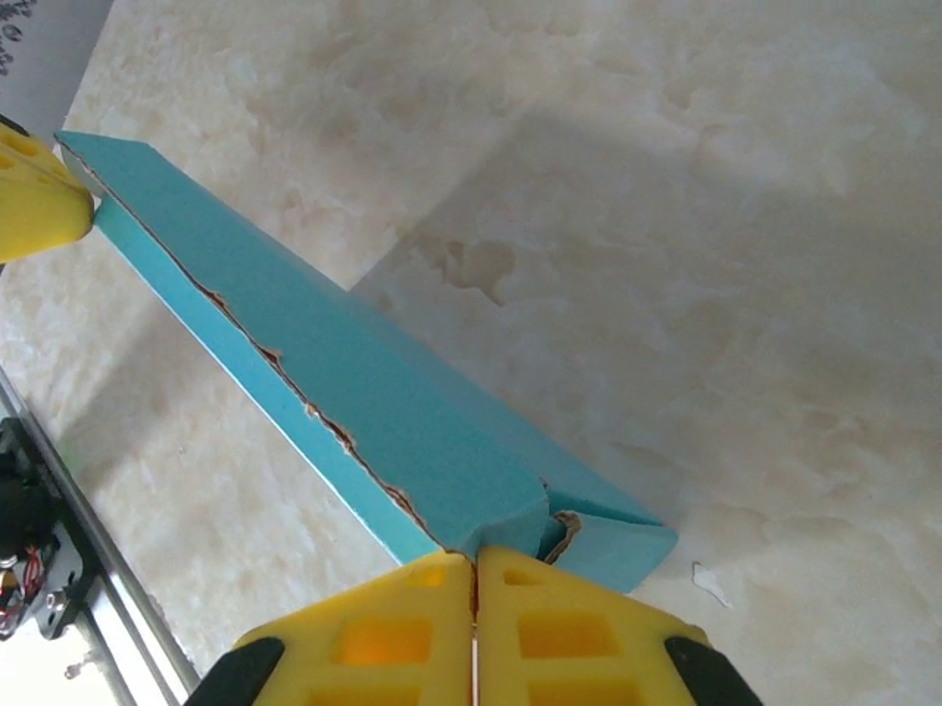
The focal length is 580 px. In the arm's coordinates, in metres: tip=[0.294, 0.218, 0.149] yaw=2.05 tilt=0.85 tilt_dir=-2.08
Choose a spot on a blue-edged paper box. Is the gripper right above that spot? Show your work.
Blue-edged paper box: pixel (427, 456)
Where the gripper would land: (615, 545)
Offset right in the picture ≈ -0.015 m
Offset up in the picture ≈ 0.020 m
Picture right, in the arm's axes = (cos(yaw), sin(yaw)) = (cos(2.05), sin(2.05)) = (-0.461, 0.887)
Picture up, in the arm's axes = (-sin(yaw), cos(yaw)) = (-0.887, -0.461)
Move = offset right × picture right + offset up × picture up = -0.015 × (-0.461, 0.887) + 0.020 × (-0.887, -0.461) = (-0.011, -0.023) m
Goal = tip + move = (0.294, 0.218) + (-0.011, -0.023) = (0.283, 0.195) m
Length of the move = √((-0.011)² + (-0.023)²) = 0.025 m
Lined up (within 0.02 m)? 0.025 ≥ 0.02, so no
